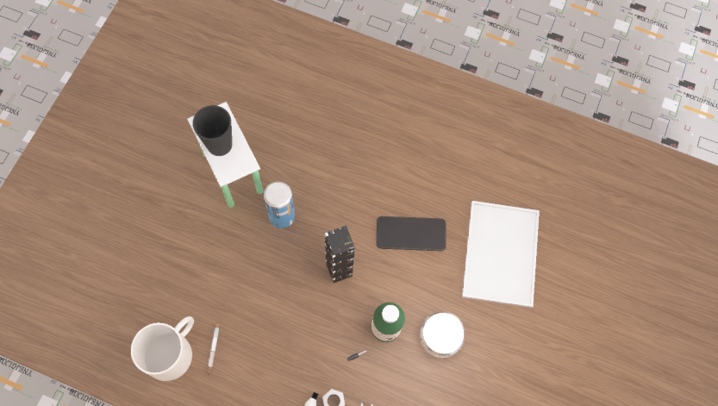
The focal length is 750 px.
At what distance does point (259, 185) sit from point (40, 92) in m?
1.136

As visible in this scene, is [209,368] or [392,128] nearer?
[209,368]

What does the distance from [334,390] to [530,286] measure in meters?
0.440

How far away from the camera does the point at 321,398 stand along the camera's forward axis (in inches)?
55.74

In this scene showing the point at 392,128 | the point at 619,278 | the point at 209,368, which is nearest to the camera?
the point at 209,368

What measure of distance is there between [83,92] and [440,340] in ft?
3.044

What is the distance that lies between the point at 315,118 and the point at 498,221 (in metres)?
0.447

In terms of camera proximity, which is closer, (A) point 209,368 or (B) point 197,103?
(A) point 209,368

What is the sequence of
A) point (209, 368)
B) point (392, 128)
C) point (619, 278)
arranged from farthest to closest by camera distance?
point (392, 128)
point (619, 278)
point (209, 368)

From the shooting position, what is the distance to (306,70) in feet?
5.440

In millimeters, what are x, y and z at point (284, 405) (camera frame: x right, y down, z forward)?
(-140, 382, 1409)

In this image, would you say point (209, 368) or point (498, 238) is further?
point (498, 238)

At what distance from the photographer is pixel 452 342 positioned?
4.674 feet

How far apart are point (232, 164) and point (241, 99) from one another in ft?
0.866

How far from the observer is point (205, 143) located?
1.356 m

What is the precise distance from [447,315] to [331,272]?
23.9cm

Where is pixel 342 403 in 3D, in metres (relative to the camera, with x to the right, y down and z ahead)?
(-0.031, 0.374, 1.394)

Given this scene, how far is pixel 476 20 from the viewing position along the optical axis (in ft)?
7.953

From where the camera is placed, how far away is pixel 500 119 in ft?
5.350

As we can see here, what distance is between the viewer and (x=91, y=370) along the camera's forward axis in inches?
55.94

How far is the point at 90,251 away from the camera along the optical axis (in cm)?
150.1

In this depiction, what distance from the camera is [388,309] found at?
134.3 centimetres

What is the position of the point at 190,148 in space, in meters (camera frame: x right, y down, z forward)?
(-0.358, -0.115, 1.585)
